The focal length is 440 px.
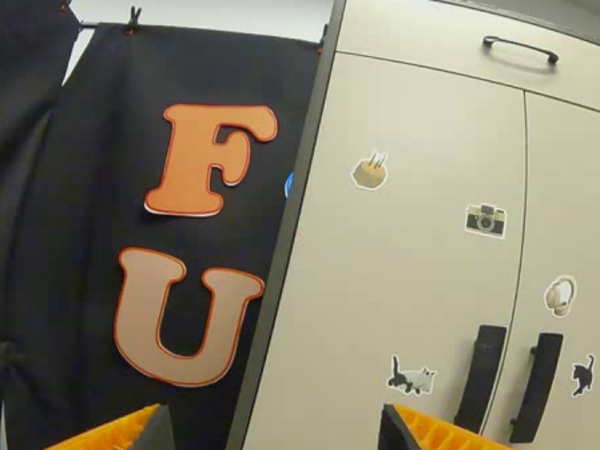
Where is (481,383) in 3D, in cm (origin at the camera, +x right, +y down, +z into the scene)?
(18.5, 18.5, 38.1)

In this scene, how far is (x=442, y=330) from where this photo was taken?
426 mm

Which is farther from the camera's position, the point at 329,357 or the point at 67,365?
the point at 67,365

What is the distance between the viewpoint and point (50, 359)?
2.498ft

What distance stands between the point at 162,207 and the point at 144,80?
15.14 inches

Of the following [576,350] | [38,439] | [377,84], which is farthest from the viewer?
[38,439]

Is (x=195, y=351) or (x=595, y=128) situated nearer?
(x=595, y=128)

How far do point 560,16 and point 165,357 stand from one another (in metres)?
2.696

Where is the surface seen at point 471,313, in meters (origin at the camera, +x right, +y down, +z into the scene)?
(0.186, 0.110, 0.432)

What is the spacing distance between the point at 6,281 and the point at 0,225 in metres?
0.136

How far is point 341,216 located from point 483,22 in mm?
391

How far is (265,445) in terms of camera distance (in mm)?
397

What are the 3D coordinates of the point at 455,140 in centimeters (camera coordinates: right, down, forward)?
(18.7, -11.2, 48.0)

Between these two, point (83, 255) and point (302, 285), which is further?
point (83, 255)

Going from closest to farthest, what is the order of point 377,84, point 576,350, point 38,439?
point 576,350 → point 377,84 → point 38,439

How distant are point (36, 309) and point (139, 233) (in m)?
0.299

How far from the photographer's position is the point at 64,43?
87.3cm

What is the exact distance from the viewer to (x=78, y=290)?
2.751 feet

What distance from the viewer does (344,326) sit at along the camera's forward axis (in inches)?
16.76

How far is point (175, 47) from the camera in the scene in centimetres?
101.4

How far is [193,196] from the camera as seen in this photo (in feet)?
2.949

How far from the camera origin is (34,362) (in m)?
0.737

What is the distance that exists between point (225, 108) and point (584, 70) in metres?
0.759
